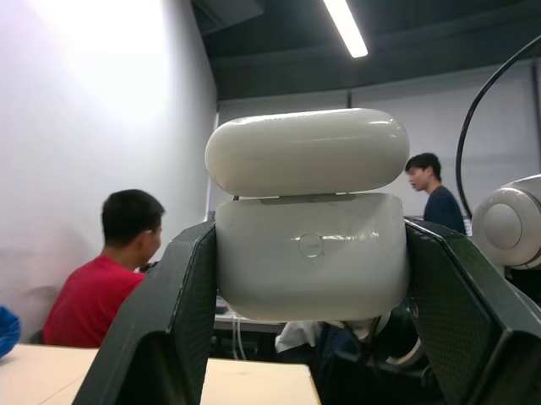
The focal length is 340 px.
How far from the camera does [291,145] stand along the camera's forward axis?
0.278 feet

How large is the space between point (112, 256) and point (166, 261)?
114.9cm

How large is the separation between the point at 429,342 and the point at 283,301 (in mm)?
37

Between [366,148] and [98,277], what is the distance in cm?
107.1

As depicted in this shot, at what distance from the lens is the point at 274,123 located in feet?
0.29

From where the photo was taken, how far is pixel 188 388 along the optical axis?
0.07 meters

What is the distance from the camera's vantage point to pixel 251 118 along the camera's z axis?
0.300 ft

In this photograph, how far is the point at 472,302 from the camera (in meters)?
0.06

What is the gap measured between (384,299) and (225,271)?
42mm

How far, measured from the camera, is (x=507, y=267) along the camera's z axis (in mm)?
261

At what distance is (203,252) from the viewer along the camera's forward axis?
85 millimetres

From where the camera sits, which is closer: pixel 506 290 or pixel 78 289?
pixel 506 290

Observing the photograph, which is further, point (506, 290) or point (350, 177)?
point (350, 177)

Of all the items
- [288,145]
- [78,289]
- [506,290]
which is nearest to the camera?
[506,290]

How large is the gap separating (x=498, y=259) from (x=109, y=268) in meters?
1.03

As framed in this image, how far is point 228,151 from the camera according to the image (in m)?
0.09

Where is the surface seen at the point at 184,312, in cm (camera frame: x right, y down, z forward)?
(-1.7, 2.1, 6.4)

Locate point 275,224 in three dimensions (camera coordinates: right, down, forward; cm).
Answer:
(0.1, 0.6, 9.1)

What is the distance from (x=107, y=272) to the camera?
99.8 centimetres

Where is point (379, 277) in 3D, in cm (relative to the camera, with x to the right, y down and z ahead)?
(2.8, 1.9, 8.4)

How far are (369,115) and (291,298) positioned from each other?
0.168 ft

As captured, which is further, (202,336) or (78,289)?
(78,289)

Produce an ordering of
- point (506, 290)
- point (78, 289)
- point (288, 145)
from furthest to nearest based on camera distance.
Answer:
point (78, 289) → point (288, 145) → point (506, 290)
